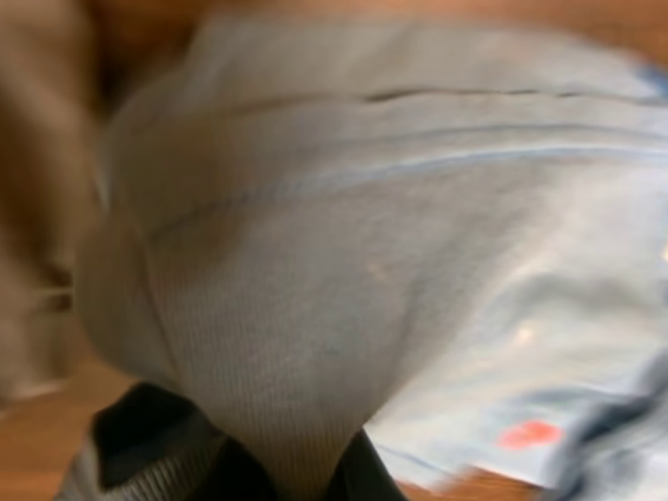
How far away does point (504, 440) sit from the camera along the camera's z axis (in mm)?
246

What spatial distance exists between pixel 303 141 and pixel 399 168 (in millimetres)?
39

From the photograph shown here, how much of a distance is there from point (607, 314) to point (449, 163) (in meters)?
0.119

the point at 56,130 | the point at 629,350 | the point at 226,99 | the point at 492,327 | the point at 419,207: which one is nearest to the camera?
the point at 56,130

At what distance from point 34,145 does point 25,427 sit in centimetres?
13.8

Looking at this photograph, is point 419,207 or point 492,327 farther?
point 492,327

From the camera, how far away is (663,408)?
0.254m

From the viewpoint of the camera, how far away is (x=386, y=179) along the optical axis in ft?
0.580

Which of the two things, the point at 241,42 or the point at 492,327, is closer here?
the point at 241,42

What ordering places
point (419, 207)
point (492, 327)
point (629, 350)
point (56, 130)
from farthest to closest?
1. point (629, 350)
2. point (492, 327)
3. point (419, 207)
4. point (56, 130)

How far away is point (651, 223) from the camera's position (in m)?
0.214

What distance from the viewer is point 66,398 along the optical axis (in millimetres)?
189

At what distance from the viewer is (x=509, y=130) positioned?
18.2 centimetres

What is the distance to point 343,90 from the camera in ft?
0.533

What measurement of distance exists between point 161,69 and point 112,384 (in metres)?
0.132

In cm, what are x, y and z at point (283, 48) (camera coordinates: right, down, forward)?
(-1.7, -6.9, 15.3)

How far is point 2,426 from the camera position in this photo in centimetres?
19.0

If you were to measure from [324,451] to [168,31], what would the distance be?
0.449 feet

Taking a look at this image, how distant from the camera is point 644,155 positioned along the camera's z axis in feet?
0.642

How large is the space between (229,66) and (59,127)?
58 millimetres

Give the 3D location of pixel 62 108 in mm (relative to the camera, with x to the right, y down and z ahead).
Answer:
(-82, -43, 130)

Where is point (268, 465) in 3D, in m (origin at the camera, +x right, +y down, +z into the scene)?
(-0.009, 0.031, 0.064)

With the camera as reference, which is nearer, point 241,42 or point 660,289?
point 241,42
